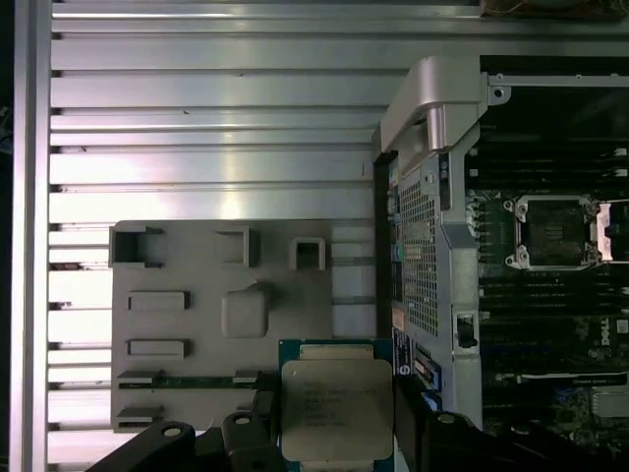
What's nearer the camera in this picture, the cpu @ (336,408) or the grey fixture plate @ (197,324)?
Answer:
cpu
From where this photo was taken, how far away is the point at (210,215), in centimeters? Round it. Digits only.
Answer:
40
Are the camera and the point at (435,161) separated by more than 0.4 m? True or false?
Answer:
False.
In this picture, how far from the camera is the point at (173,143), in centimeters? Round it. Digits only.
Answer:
40
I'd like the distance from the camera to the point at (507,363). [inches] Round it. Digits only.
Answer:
13
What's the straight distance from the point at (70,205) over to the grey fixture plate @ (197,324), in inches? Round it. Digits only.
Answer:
7
